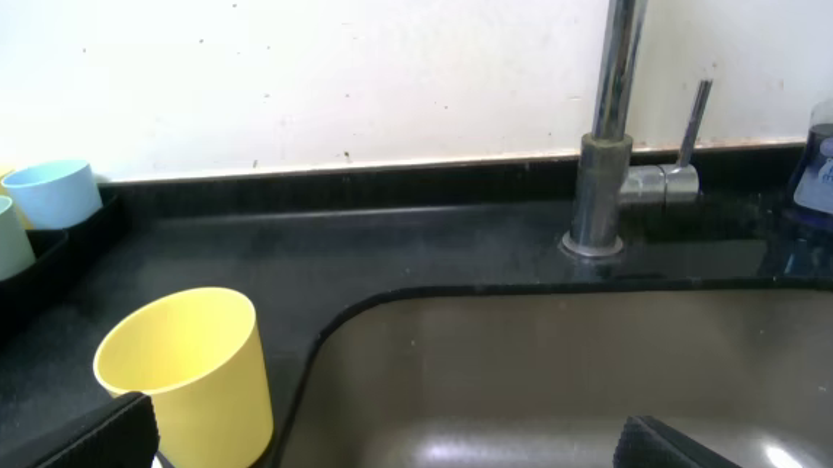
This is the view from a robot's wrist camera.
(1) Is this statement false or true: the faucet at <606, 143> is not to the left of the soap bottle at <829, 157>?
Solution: False.
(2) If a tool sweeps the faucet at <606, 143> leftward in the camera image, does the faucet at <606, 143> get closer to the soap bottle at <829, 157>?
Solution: No.
